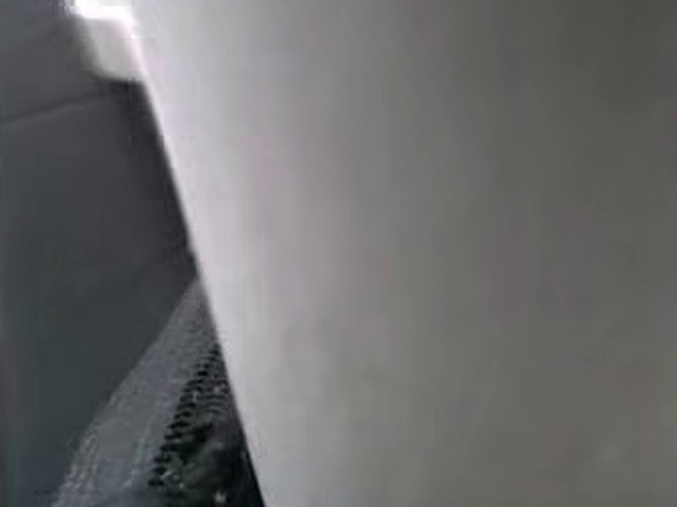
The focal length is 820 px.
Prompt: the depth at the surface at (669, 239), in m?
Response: That's 0.046 m.

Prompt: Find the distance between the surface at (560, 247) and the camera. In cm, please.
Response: Looks like 4.6 cm.

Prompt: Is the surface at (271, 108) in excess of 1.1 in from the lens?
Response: yes

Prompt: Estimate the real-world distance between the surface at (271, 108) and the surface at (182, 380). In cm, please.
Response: They're about 3.1 cm apart.

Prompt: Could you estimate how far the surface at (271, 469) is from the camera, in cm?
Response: Around 5.9 cm.

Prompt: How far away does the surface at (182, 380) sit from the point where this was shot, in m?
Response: Maybe 0.069 m.

